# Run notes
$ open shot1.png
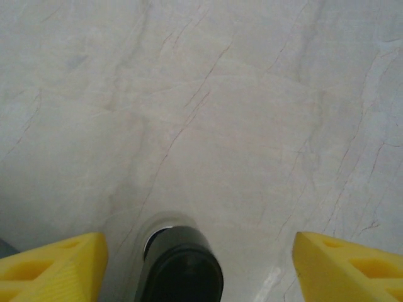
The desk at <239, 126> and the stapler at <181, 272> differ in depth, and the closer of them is the stapler.
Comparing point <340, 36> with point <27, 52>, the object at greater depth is point <340, 36>.
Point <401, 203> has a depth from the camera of nineteen centimetres.
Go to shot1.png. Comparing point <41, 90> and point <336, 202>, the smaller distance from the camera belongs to point <41, 90>.
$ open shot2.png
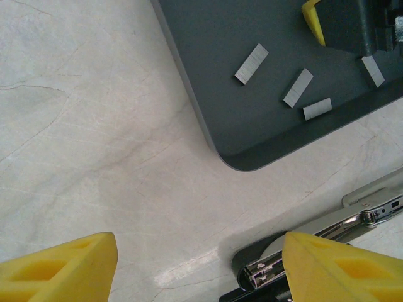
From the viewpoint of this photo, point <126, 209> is twenty centimetres away.
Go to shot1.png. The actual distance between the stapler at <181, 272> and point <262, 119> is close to twelve centimetres.
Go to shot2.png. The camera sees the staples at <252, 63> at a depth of twenty-one centimetres.
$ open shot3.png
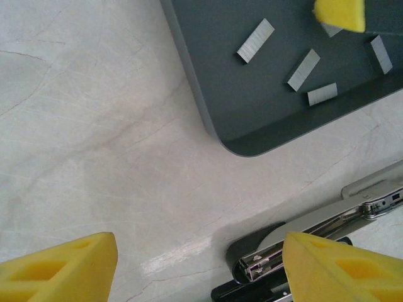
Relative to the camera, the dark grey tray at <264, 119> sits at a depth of twenty-one centimetres.
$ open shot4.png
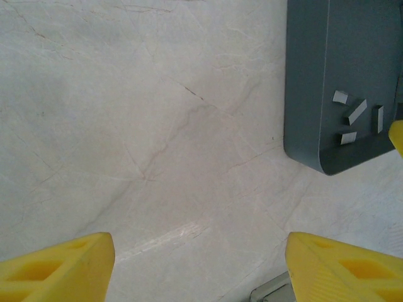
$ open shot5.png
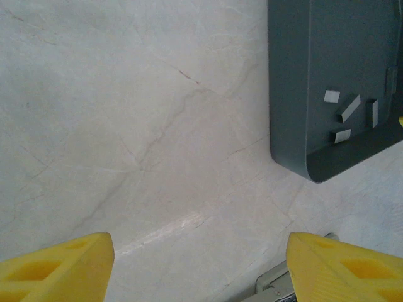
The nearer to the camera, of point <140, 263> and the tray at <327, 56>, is point <140, 263>.
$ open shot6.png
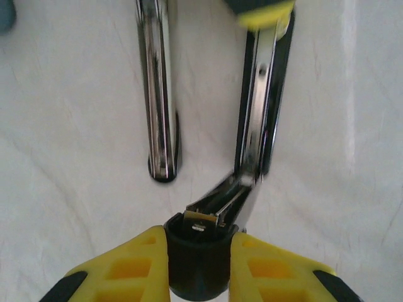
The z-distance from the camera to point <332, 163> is twenty-three centimetres.
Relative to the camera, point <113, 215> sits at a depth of twenty-eight centimetres.
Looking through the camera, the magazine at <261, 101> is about twenty centimetres away.
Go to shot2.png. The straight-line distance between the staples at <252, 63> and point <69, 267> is twenty centimetres.
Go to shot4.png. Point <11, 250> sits thirteen centimetres from the camera.
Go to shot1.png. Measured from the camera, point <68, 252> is seven centimetres away.
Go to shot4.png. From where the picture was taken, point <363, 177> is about thirty-five centimetres away.
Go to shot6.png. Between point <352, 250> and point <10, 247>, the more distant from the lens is point <10, 247>.
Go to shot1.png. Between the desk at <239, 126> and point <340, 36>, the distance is thirteen centimetres.
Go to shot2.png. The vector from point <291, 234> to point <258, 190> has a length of fifteen centimetres.
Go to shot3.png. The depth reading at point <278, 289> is twenty-one centimetres.
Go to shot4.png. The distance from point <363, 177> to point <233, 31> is thirty centimetres.
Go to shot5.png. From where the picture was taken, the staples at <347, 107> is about twenty-seven centimetres away.
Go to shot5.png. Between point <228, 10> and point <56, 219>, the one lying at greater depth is point <228, 10>.
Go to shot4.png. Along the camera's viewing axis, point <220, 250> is twenty-two centimetres out.
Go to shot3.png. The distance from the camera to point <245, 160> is twenty-one centimetres.
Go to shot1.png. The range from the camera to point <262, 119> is seventeen centimetres.
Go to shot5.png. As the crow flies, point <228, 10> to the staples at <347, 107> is eighteen centimetres.
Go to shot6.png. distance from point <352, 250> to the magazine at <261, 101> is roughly eighteen centimetres
